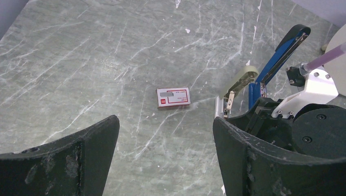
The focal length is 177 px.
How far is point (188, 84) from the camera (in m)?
0.399
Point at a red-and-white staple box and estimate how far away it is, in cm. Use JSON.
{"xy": [173, 97], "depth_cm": 36.6}
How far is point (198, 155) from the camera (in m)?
0.369
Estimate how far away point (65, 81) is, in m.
0.334
